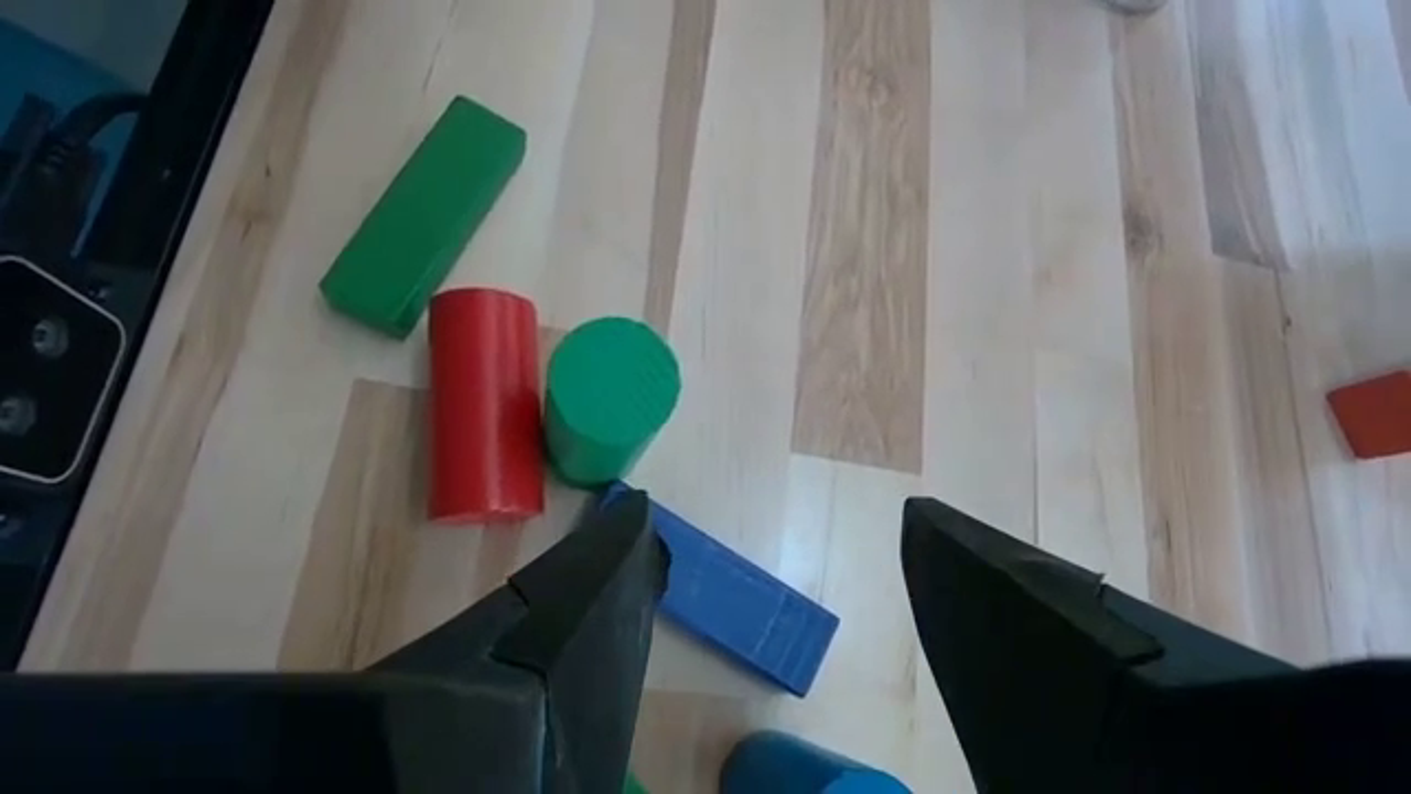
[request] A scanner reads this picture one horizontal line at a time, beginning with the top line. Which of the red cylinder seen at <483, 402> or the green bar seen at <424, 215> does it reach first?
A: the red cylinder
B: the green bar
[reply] B
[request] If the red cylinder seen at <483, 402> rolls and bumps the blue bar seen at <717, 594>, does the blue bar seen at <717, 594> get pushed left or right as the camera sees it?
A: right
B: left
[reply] A
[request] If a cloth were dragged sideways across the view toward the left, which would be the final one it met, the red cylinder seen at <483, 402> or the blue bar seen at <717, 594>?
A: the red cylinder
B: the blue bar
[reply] A
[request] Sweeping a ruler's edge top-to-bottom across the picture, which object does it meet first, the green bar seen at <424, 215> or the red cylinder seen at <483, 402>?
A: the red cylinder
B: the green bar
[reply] B
